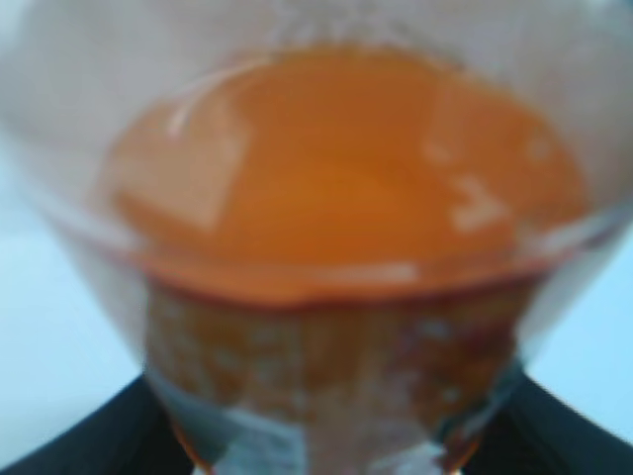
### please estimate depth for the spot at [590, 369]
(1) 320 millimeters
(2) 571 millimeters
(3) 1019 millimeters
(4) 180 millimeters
(4) 180 millimeters

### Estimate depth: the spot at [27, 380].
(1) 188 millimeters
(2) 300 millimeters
(1) 188 millimeters

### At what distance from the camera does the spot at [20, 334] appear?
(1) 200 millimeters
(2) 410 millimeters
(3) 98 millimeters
(1) 200 millimeters

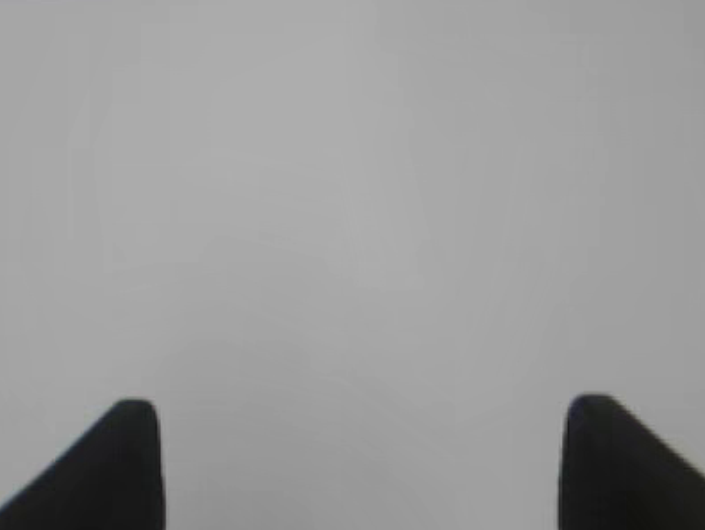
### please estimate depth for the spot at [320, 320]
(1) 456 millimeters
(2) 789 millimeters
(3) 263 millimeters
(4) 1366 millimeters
(1) 456 millimeters

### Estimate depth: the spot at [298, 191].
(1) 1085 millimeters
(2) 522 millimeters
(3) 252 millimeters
(2) 522 millimeters

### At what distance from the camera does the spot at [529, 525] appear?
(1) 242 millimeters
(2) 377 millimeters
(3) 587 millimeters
(2) 377 millimeters

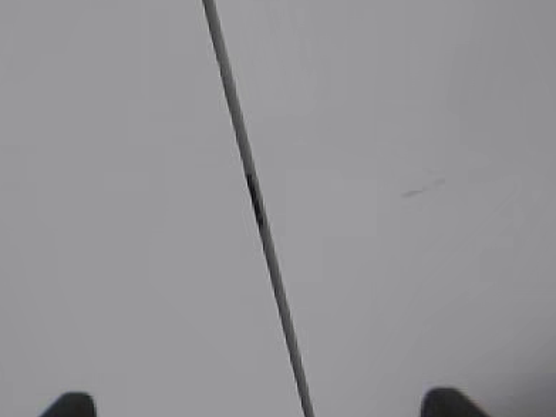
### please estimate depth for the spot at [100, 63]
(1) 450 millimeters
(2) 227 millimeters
(1) 450 millimeters

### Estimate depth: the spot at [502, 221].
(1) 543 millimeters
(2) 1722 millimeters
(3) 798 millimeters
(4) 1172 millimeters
(1) 543 millimeters

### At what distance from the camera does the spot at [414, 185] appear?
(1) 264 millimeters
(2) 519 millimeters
(2) 519 millimeters

